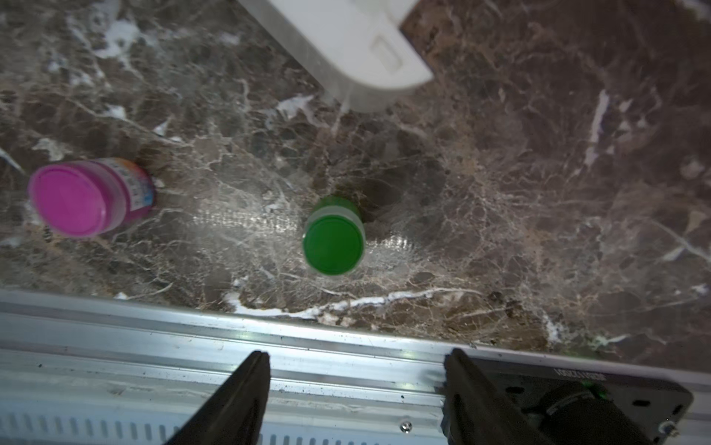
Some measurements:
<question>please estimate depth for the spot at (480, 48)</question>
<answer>About 13.2 cm.</answer>
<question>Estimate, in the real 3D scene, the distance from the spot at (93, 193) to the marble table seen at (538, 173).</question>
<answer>About 23.7 cm.</answer>
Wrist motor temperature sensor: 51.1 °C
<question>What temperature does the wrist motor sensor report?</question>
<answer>51.1 °C</answer>
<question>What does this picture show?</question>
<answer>A view from above of a brown marble-patterned surface holding a green-topped container, a container with a pinkish-purple lid and part of a white object, with a metal rail and dark gripper fingers along the bottom.</answer>
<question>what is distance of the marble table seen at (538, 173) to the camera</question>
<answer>About 15.3 cm.</answer>
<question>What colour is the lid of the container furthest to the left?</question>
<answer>Pinkish purple</answer>
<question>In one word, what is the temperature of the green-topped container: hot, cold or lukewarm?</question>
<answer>Unknown</answer>
